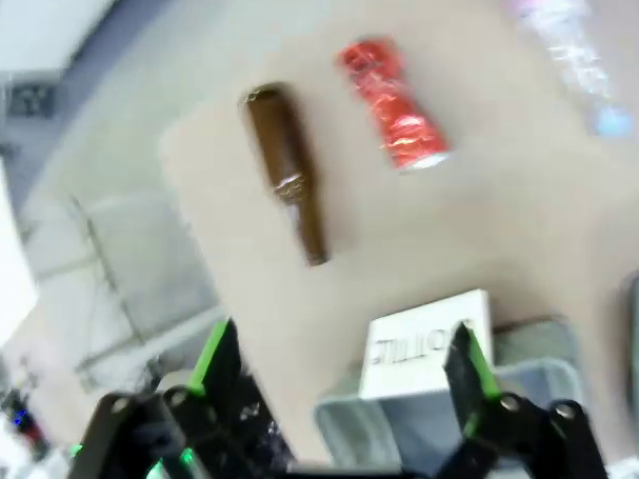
what depth is the surface at (574, 326) at
(Unit: metres) Answer in JSON.
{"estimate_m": 0.319}

i need the depth for the surface at (245, 470)
(Unit: metres) Answer in JSON.
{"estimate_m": 0.071}

The surface at (357, 113) to the surface at (574, 326), how far? (Unit: metres) Answer in JSON.
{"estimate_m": 0.312}

Looking at this photo, what's the depth of the surface at (315, 107)? (Unit: metres) Answer in JSON.
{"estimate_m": 0.392}

I want to know how far the surface at (627, 312) is from the camera. (Unit: metres) Answer in JSON.
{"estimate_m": 0.286}

